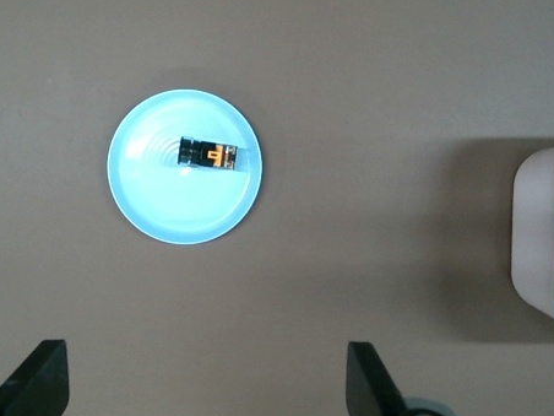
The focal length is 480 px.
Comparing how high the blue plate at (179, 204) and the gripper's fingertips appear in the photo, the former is higher.
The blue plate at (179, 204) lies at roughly 583 millimeters from the camera.
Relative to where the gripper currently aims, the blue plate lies 60 millimeters left and 6 millimeters up.
